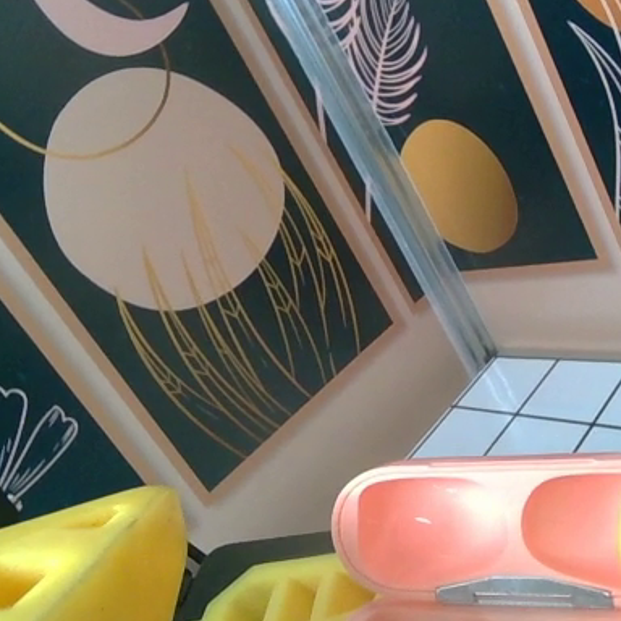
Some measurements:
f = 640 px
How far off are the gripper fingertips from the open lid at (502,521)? 0.7 in.
